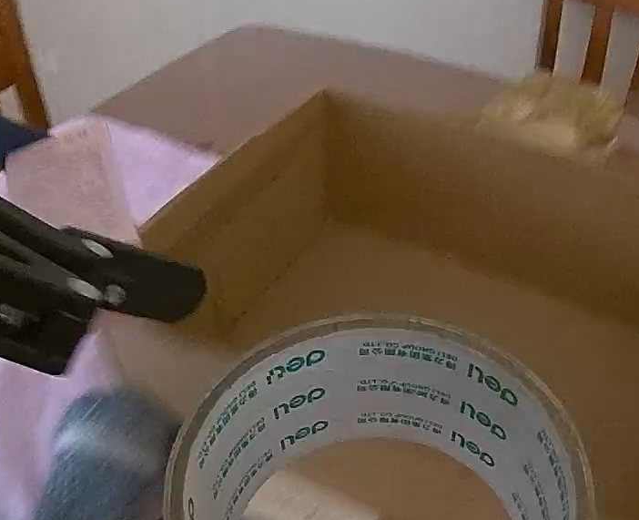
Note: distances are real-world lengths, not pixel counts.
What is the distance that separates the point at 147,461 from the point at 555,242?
266 mm

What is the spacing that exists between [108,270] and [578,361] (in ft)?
1.01

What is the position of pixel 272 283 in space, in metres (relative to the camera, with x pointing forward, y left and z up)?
(0.442, 0.031, -0.015)

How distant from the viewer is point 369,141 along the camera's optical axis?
431mm

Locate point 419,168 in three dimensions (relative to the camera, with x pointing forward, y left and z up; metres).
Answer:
(0.422, -0.062, 0.058)

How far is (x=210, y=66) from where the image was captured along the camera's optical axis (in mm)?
725

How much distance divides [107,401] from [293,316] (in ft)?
0.46

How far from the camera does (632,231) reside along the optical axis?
0.36 meters

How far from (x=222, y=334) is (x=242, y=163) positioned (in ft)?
0.34

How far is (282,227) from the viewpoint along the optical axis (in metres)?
0.44

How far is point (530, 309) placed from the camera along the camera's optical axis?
41.5 centimetres

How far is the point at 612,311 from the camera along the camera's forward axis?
0.40 meters

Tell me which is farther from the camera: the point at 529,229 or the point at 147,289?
the point at 529,229

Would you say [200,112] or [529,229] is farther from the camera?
[200,112]

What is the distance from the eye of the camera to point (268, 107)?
2.113ft

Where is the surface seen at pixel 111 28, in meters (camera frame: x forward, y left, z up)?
(1.669, 0.551, 0.622)

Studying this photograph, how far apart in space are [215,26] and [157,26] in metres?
0.19

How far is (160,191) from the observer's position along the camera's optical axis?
1.736ft

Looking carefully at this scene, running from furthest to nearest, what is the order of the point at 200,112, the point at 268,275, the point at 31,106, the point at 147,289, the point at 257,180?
the point at 31,106, the point at 200,112, the point at 268,275, the point at 257,180, the point at 147,289

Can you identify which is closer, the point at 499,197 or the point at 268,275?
the point at 499,197

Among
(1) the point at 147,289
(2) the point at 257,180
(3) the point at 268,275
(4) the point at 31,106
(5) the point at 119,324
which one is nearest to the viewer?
(1) the point at 147,289

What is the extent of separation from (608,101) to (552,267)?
0.23 meters

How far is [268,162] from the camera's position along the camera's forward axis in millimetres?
399
